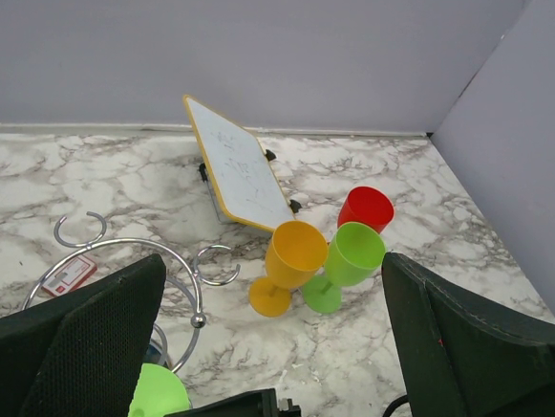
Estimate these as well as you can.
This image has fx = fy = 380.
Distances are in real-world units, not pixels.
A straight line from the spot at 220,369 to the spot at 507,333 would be 543 millimetres long.
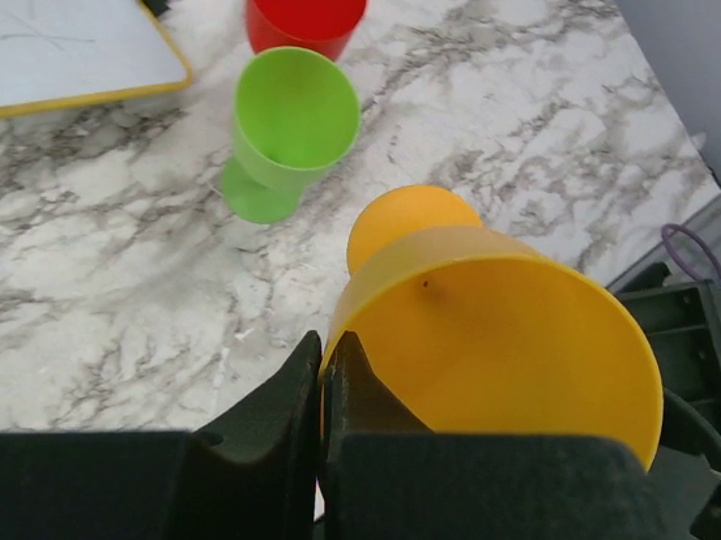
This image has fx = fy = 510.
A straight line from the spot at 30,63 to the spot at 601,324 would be 381 millimetres long.
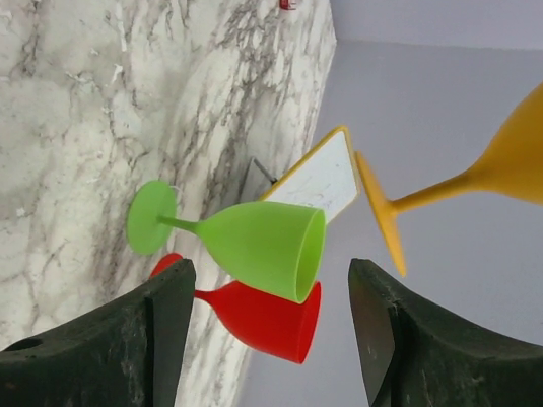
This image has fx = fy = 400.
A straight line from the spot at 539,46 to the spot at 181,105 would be 814 millimetres long.
